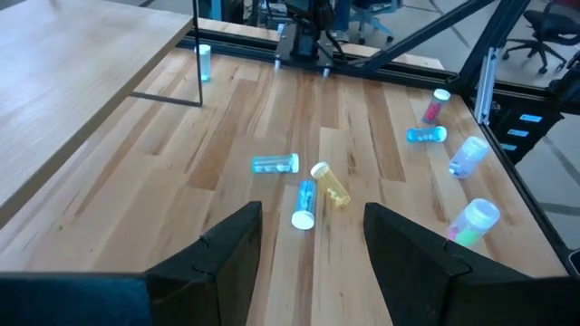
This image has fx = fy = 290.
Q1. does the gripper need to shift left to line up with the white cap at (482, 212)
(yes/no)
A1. no

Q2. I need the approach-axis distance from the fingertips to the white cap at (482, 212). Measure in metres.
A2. roughly 0.194 metres

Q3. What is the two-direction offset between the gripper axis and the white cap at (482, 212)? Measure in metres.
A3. 0.203 metres right; 0.106 metres down

